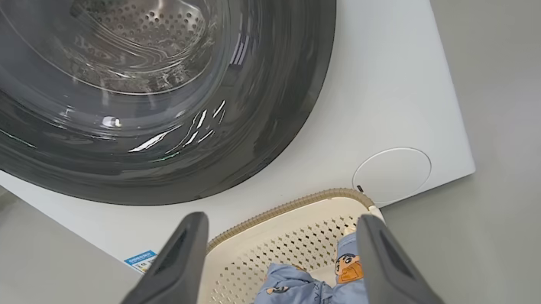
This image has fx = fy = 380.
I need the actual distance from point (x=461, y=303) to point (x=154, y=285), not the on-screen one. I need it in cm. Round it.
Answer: 46 cm.
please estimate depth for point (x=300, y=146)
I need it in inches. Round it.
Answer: 19 in.
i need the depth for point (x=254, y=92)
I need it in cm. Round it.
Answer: 39 cm.
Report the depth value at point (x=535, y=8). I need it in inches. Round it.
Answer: 28 in.
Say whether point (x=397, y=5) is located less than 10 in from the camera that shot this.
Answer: No.
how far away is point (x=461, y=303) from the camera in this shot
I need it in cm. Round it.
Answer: 44 cm.
